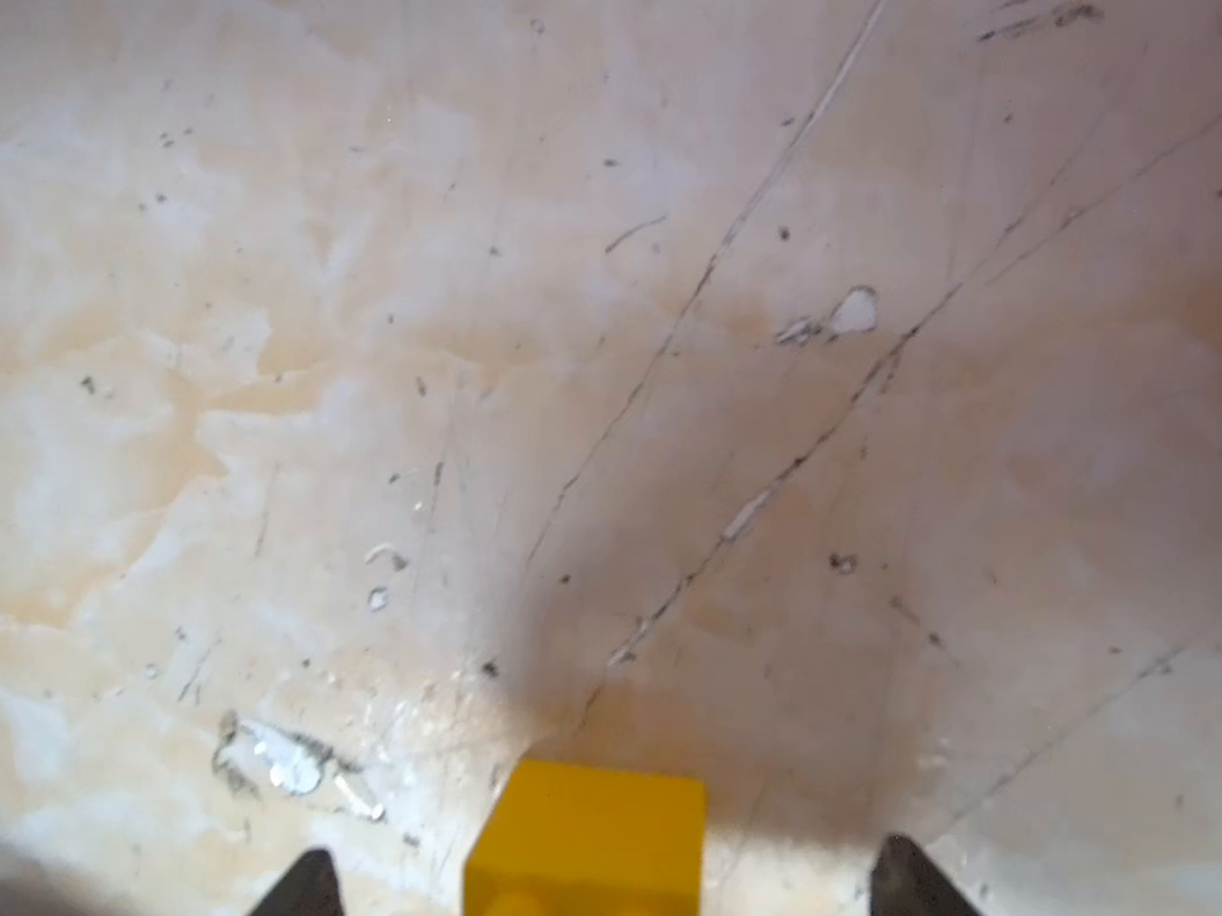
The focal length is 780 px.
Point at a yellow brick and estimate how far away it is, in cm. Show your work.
Pixel: (582, 874)
Endpoints: (465, 870), (700, 899)
Span in the image = √((700 − 465)² + (899 − 870)²) = 237 px
True span ≈ 3.1 cm
Distance = focal length × true span ÷ span in the image = 780 × 3.1 ÷ 237 = 10.2 cm
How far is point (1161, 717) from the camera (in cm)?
11.6
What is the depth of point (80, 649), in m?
0.143
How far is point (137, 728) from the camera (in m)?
0.142
